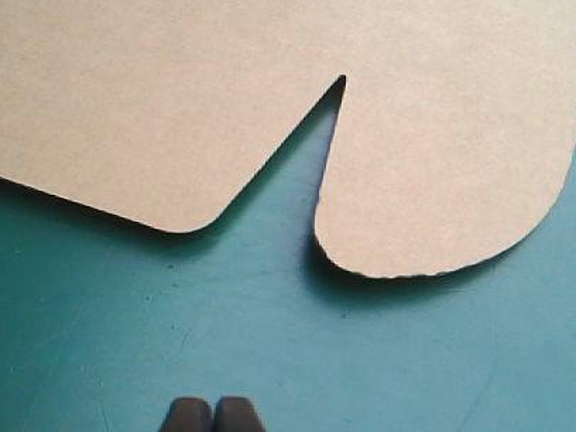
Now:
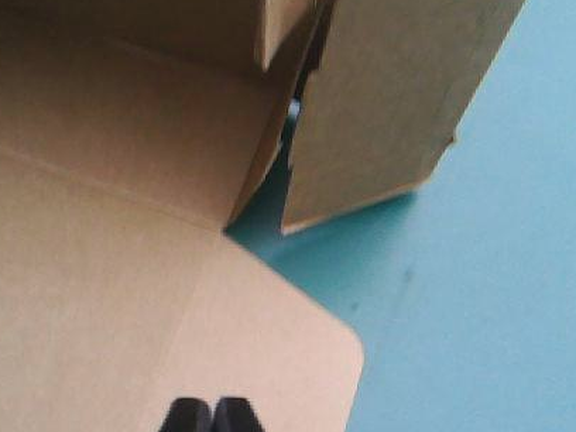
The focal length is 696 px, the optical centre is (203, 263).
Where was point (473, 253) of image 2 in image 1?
out of view
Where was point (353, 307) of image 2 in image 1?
out of view
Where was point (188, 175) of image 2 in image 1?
out of view
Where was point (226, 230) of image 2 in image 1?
out of view
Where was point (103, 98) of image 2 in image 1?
out of view
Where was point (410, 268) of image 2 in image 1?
out of view
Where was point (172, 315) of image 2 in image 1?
out of view
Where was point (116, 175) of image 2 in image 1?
out of view
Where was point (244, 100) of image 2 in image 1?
out of view
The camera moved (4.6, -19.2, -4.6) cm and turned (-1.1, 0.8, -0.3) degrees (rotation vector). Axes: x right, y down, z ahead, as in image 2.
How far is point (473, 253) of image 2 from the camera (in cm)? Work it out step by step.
Same point in image 1: out of view, so can't triangulate
Depth by eye ≈ 41.4 cm
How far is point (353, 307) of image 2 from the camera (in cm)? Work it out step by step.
Same point in image 1: out of view, so can't triangulate
Depth by eye ≈ 39.6 cm
